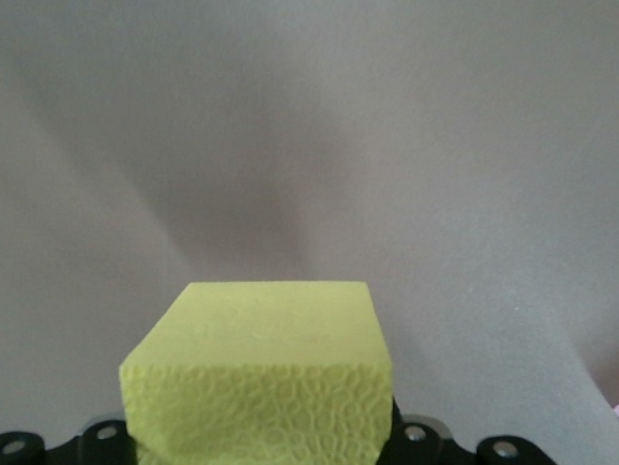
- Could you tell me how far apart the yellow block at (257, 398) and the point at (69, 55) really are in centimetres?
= 22.0
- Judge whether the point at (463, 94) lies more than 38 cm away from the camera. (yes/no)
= no
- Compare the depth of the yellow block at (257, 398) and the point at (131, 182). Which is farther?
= point at (131, 182)
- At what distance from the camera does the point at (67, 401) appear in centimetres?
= 29.4
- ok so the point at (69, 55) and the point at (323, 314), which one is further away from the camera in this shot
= point at (69, 55)
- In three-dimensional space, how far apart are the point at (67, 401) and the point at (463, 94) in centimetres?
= 28.9
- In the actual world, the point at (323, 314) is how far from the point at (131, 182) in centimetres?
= 16.4
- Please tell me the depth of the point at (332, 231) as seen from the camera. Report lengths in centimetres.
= 25.0
